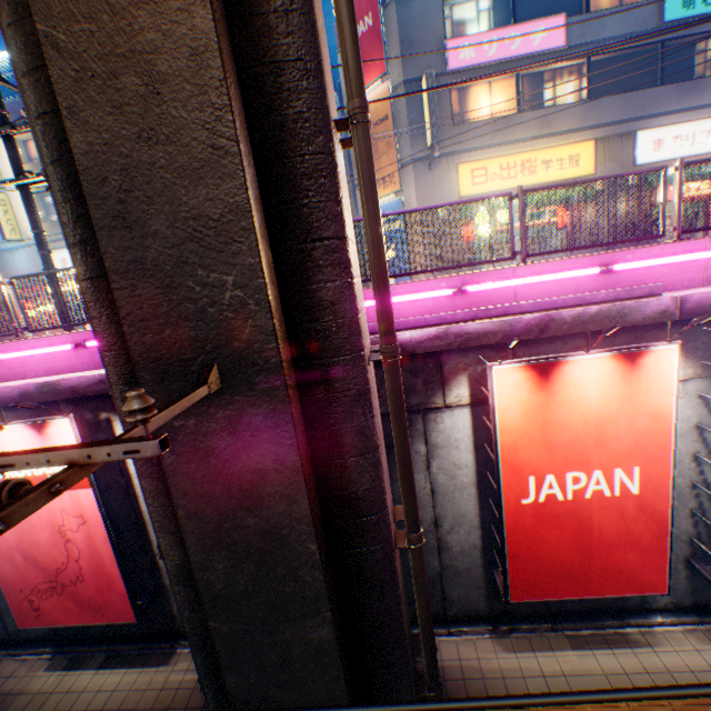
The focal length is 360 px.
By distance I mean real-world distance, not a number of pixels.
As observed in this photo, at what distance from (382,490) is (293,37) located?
474cm

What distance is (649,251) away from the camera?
579 centimetres

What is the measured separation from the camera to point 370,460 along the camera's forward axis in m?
4.15

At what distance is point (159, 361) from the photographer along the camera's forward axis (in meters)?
3.58

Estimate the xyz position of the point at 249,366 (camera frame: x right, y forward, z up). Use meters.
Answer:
(-1.05, 3.52, -0.10)

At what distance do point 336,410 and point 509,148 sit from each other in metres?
15.9

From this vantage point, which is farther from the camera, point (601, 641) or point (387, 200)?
point (387, 200)

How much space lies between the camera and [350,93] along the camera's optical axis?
3.61m

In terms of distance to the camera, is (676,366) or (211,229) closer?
(211,229)

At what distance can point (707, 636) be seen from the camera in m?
6.50

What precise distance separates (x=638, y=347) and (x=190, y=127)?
6236 mm

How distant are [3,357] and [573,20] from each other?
69.7 feet

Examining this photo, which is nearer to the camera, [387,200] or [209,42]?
[209,42]

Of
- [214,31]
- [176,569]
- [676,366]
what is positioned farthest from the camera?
[676,366]

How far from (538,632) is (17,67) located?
11.4 meters

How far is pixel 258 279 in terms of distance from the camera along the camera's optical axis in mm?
3322

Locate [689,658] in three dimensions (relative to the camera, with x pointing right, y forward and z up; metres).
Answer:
(5.83, 6.20, -5.28)

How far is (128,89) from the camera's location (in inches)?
120

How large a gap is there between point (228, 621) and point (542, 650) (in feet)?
19.9

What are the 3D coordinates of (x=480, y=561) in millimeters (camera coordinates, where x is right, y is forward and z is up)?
(2436, 6930, -4017)

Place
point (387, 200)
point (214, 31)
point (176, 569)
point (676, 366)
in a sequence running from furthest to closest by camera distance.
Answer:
point (387, 200)
point (676, 366)
point (176, 569)
point (214, 31)

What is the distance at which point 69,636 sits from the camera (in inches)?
321

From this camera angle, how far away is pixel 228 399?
3.62 m
